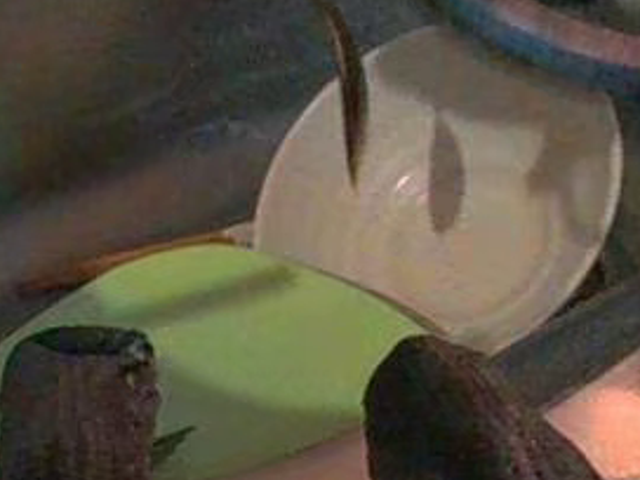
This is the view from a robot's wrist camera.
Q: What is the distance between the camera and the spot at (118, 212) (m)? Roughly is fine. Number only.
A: 0.50
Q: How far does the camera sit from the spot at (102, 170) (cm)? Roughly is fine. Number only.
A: 51
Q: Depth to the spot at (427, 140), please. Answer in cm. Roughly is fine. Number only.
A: 46
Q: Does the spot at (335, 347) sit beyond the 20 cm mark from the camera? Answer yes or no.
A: yes
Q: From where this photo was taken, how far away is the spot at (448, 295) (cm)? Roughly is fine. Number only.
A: 43
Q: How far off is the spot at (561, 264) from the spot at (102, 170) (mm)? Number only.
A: 242
